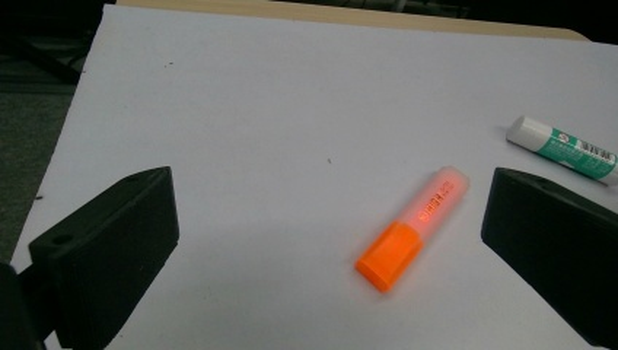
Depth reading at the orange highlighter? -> Somewhere near 20.3 cm.
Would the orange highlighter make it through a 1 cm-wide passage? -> no
